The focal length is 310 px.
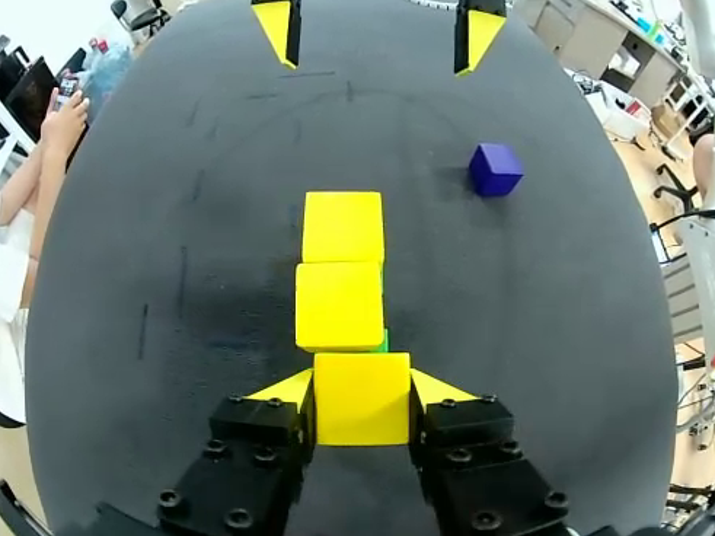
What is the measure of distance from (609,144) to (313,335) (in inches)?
16.46

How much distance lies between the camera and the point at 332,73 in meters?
0.276

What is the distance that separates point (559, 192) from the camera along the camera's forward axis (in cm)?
23.6

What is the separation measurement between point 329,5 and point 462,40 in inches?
15.33

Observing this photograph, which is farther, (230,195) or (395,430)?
(230,195)

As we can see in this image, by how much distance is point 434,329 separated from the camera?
192 mm

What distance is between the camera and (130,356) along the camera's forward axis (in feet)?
0.573

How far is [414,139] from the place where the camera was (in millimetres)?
246

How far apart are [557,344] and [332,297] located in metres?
0.184

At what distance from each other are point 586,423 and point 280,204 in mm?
294

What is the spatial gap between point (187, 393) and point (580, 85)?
2.079 metres

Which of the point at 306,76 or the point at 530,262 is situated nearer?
the point at 530,262

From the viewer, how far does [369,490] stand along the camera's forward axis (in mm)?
156

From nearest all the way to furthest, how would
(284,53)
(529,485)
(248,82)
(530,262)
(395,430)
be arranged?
(529,485) < (395,430) < (284,53) < (530,262) < (248,82)

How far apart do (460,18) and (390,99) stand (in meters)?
0.159

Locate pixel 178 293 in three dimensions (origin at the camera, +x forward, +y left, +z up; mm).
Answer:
(194, 129, -19)

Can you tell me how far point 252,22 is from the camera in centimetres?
32.8

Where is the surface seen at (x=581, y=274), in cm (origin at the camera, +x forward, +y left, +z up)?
(20.9, -18.9, -0.7)

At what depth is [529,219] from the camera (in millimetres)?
224

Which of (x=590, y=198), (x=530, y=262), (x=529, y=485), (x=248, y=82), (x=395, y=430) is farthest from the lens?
(x=248, y=82)

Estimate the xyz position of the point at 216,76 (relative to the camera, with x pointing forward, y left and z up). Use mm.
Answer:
(277, 165, 220)

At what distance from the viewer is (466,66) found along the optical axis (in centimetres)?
12.1
